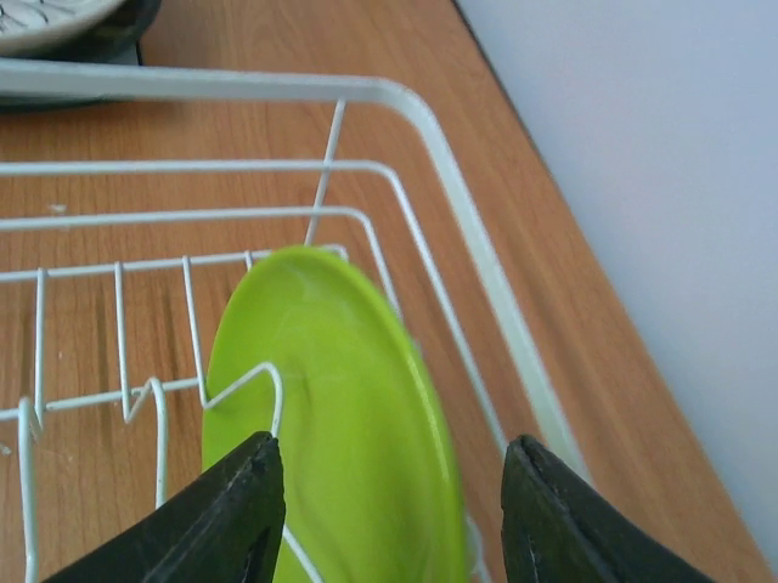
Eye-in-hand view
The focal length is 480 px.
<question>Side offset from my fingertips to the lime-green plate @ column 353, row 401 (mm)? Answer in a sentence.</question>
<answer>The left/right gap between the gripper fingers and the lime-green plate @ column 353, row 401 measures 12 millimeters to the left.</answer>
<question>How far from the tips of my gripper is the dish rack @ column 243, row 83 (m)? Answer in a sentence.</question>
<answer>The dish rack @ column 243, row 83 lies roughly 0.142 meters from the fingertips.</answer>
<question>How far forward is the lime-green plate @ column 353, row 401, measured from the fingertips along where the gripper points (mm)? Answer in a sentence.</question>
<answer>The gripper's remaining advance to be level with the lime-green plate @ column 353, row 401 is 31 millimeters.</answer>
